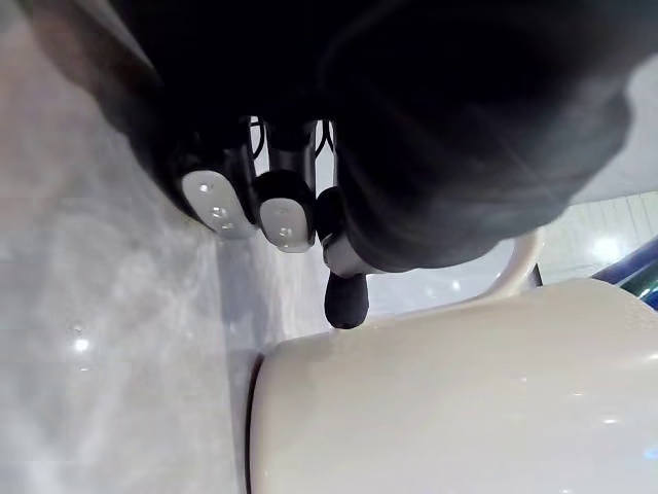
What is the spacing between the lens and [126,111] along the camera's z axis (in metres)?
0.087

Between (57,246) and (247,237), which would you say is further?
(247,237)

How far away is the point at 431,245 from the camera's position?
0.081 meters

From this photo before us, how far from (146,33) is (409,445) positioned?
0.164 metres

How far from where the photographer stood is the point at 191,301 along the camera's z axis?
106mm

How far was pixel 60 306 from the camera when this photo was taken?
6.0cm

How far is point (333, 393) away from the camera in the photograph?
0.411 ft

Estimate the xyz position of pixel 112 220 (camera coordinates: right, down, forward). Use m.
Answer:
(-0.053, -0.009, 0.074)

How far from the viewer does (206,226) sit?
0.114 m

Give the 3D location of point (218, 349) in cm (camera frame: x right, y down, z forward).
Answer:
(-4.5, 3.5, 12.0)

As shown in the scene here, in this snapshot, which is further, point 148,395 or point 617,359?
point 617,359

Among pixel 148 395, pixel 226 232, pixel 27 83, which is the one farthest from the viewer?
pixel 226 232

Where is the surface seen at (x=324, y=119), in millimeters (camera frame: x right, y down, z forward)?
(-3, -33, 76)

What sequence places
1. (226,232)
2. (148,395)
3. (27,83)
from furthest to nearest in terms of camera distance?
1. (226,232)
2. (148,395)
3. (27,83)

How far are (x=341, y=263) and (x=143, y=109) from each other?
75 mm

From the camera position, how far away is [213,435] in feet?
0.359

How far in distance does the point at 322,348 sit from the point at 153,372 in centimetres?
6.5

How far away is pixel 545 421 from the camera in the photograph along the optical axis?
0.134m

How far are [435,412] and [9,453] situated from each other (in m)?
0.124

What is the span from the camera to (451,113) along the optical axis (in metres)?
0.062

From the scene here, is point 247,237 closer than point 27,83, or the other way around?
point 27,83

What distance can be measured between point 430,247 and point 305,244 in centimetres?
4.1
